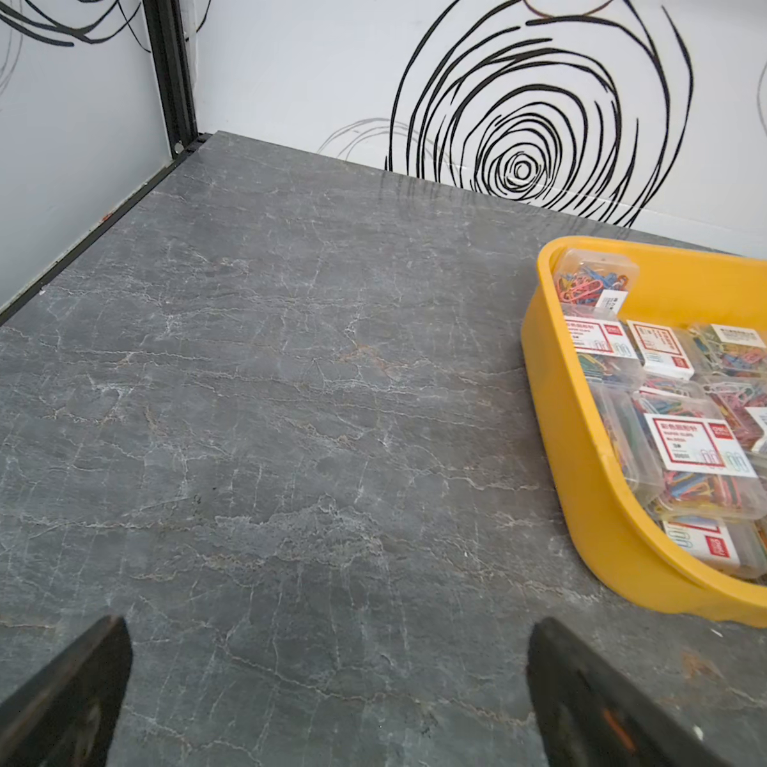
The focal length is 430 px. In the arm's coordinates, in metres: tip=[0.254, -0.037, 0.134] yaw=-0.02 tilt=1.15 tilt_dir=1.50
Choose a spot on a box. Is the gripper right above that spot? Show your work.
Box: pixel (581, 491)
Spot straight below the gripper: (297, 698)
Gap right in the image: about 0.145 m
Gap up in the image: about 0.082 m
Image right, in the arm's axes = (cos(yaw), sin(yaw)) = (cos(-0.02), sin(-0.02)) = (1.000, -0.020)
Image up, in the arm's axes = (-sin(yaw), cos(yaw)) = (0.020, 1.000)
Move = gap right * image right + gap up * image up = 0.145 * (1.000, -0.020) + 0.082 * (0.020, 1.000) = (0.147, 0.079) m
Goal = tip + move = (0.254, -0.037) + (0.147, 0.079) = (0.401, 0.042) m
Distance to move = sqrt(0.147^2 + 0.079^2) = 0.167 m
Lined up (within 0.02 m)? 0.167 >= 0.02, so no
